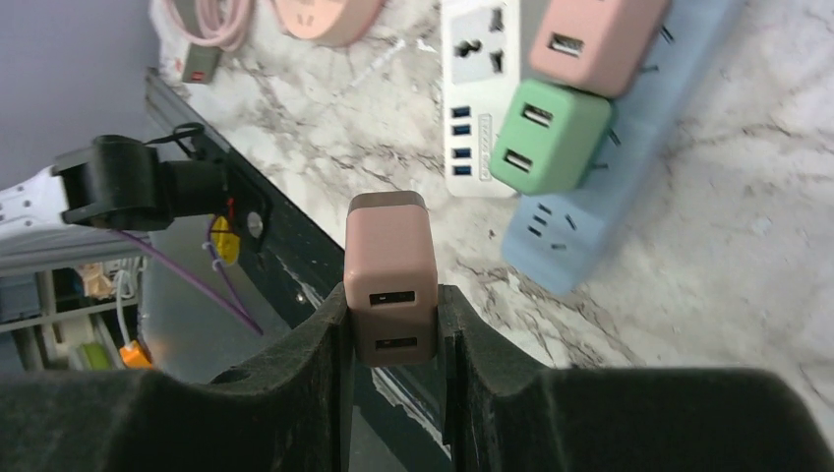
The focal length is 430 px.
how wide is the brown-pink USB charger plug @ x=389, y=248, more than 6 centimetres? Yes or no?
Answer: No
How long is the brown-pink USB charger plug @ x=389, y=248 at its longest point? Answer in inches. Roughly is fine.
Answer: 2 inches
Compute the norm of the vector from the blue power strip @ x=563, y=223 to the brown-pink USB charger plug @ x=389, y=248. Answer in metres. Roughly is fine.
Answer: 0.11 metres
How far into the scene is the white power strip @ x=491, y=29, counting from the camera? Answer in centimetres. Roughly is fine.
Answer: 21 centimetres
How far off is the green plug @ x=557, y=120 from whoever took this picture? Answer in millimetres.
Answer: 150 millimetres
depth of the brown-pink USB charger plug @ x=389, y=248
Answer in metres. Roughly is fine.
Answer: 0.12 metres
